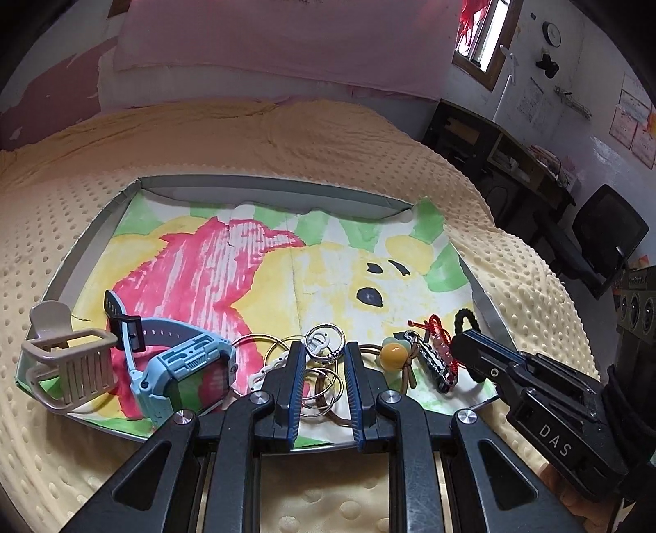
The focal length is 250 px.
- Depth ordering question: the chunky blue watch at pixel (x=185, y=369) in front of the tray at pixel (x=263, y=183) relative to the camera? Reply YES or NO.
- YES
- Distance from the amber bead at pixel (x=392, y=356) to the tray at pixel (x=263, y=183)? Roughly is fine. Write numbers in words.
- Twenty-two centimetres
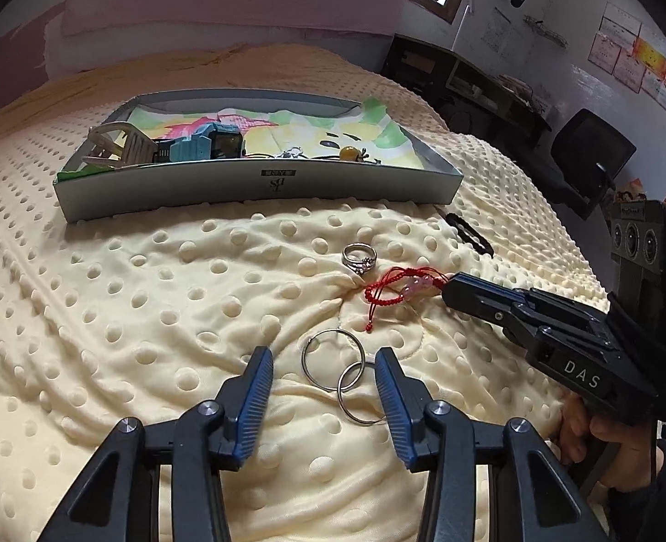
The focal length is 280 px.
- Depth ordering question: the grey tray at pixel (x=255, y=184) in front of the spot at (x=144, y=286) relative to the camera? Reply YES or NO.
- NO
- Distance from the grey tray at pixel (x=255, y=184) to the spot at (x=144, y=286)? Roughly is fine. Write numbers in words.
- Nine centimetres
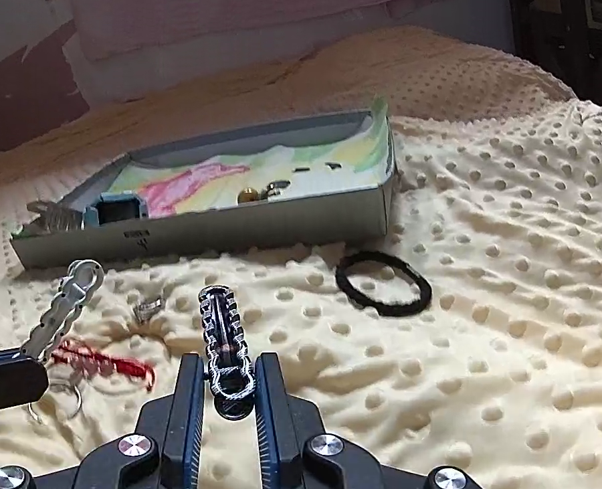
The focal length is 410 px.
- Depth ordering question: the clip at pixel (x=65, y=302) in front of the tray at pixel (x=219, y=238) relative to the camera? Reply YES or NO.
- YES
- Distance from the spot at (x=97, y=335) to the clip at pixel (x=65, y=302)? Roughly is fine. Write numbers in words.
- Seven centimetres
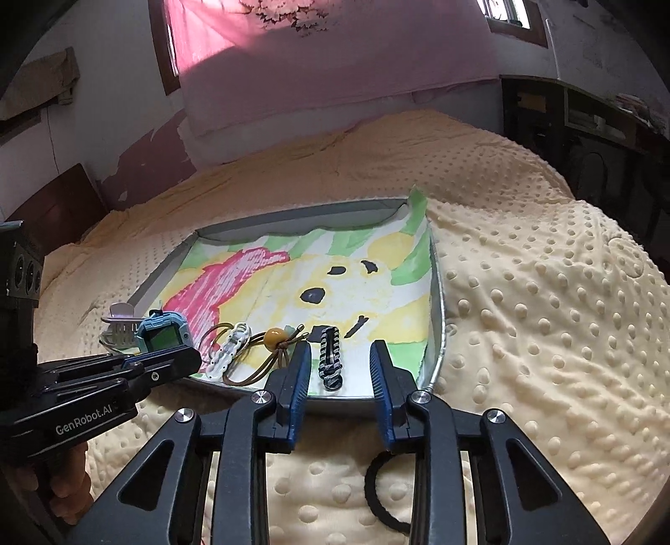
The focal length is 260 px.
- Depth ordering question: the spot at (x=397, y=435) in front of the spot at (x=333, y=315) relative to the camera? Reply YES or NO.
- YES
- Distance from the spot at (x=342, y=247) to the spot at (x=397, y=435)? Roughly is fine. Write numbers in words.
- Twenty-three centimetres
